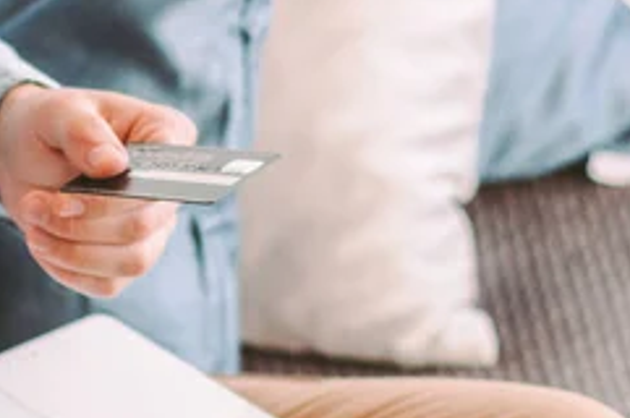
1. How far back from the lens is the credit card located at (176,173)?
~131 cm
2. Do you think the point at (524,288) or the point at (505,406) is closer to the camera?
The point at (505,406)
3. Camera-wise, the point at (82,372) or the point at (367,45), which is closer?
The point at (82,372)
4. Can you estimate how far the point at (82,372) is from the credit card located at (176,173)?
~15 cm
